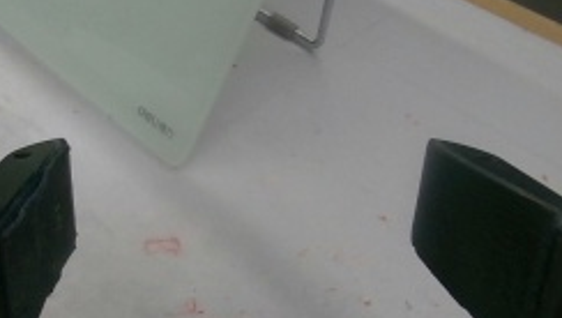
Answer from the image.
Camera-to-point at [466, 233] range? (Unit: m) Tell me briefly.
0.09 meters.

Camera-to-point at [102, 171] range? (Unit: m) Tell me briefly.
0.21 meters.

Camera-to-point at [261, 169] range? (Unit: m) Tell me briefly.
0.24 meters.

